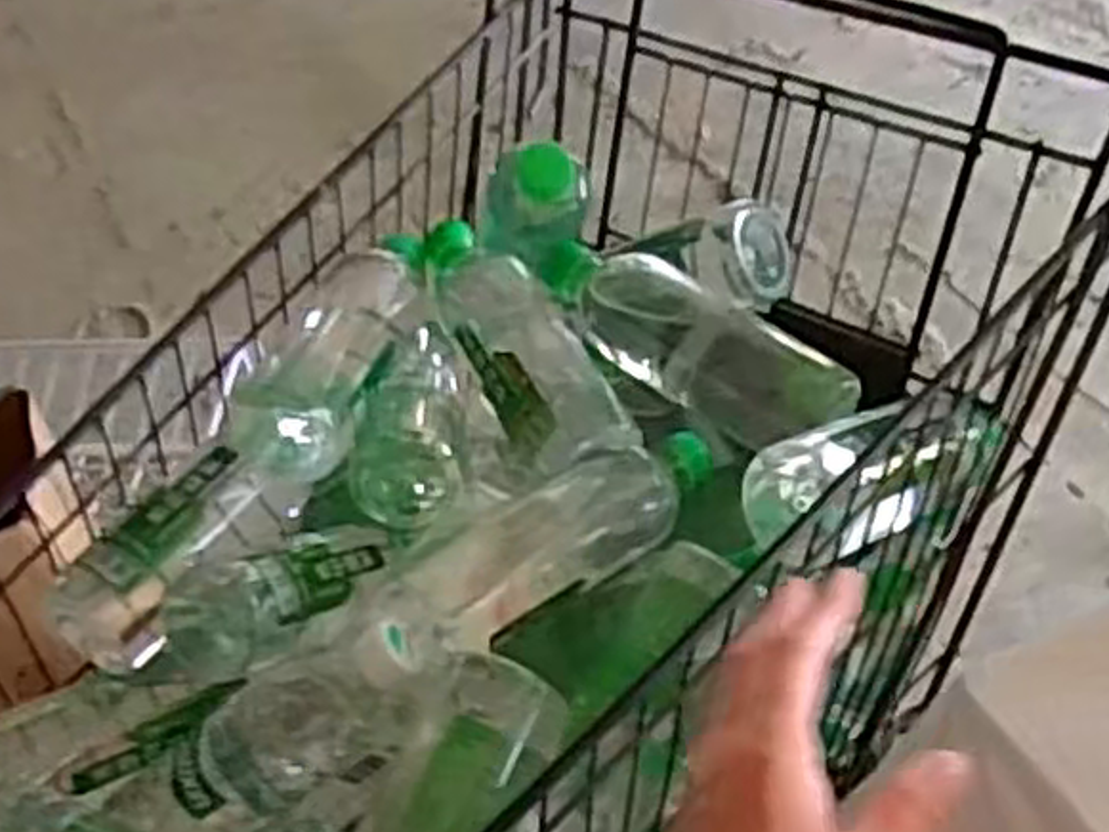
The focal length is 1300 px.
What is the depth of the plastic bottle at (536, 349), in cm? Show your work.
Endpoints: (475, 246), (578, 460)
True size ≈ 14.7 cm
Size in pixels = sqrt((578 - 475)^2 + (460 - 246)^2) = 237 px
Distance from the camera = focal length * true size / size in pixels = 1300 * 14.7 / 237 = 80.6 cm
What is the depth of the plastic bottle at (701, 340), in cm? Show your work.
Endpoints: (596, 266), (849, 415)
True size ≈ 17.1 cm
Size in pixels = sqrt((849 - 596)^2 + (415 - 266)^2) = 294 px
Distance from the camera = focal length * true size / size in pixels = 1300 * 17.1 / 294 = 75.6 cm
